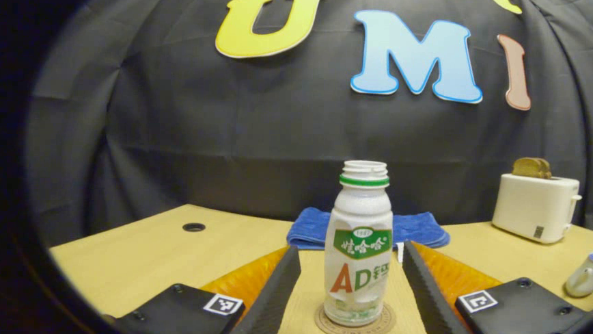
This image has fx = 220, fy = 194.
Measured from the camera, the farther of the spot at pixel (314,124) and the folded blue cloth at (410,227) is the spot at pixel (314,124).
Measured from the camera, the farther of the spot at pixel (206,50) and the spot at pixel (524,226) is the spot at pixel (206,50).
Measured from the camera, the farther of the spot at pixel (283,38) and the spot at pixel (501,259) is the spot at pixel (283,38).
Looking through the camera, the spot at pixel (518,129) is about 379 millimetres away.
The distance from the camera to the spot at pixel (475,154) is 426 millimetres.
